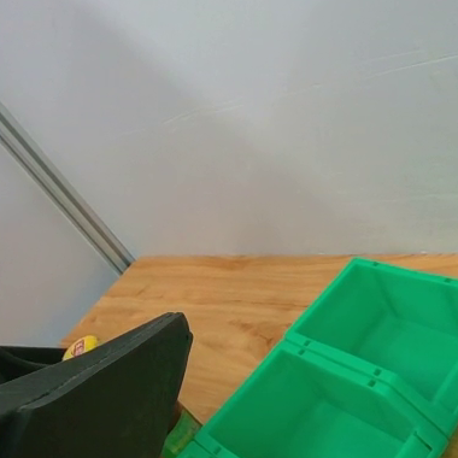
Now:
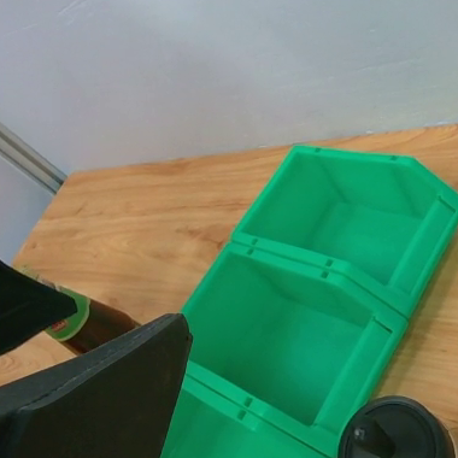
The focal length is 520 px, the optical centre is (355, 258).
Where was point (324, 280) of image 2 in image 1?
[371, 388]
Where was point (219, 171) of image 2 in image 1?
[277, 272]
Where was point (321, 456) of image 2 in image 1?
out of view
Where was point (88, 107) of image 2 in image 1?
[169, 202]
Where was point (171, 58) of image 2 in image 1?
[253, 168]
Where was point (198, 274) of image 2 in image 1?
[244, 367]
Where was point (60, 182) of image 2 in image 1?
[128, 264]
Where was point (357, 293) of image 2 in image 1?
[401, 405]
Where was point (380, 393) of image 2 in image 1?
out of view
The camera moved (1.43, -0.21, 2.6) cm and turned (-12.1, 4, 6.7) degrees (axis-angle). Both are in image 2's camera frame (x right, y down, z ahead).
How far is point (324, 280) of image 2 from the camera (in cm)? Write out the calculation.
Match in image 1: (371, 388)
Lens distortion: small
Without the rotation = (371, 388) rotated by (12.1, -4, -6.7) degrees = (343, 275)
Disparity in x = 343 − 324 = 19 px
Pixels from centre = 343 − 355 = -12 px
Depth = (focal length × move right − pixels from centre × move ahead) / disparity = (520 × 1.43 − (-12) × 2.6) / 19 = (743.6 − (-31.2)) / 19 = 774.8 / 19 = 40.8 cm
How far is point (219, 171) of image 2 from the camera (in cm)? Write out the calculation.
Match in image 1: (277, 272)
Lens distortion: small
Without the rotation = (277, 272) rotated by (12.1, -4, -6.7) degrees = (234, 172)
Disparity in x = 234 − 219 = 15 px
Pixels from centre = 234 − 355 = -121 px
Depth = (focal length × move right − pixels from centre × move ahead) / disparity = (520 × 1.43 − (-121) × 2.6) / 15 = (743.6 − (-314.6)) / 15 = 1058.2 / 15 = 70.5 cm
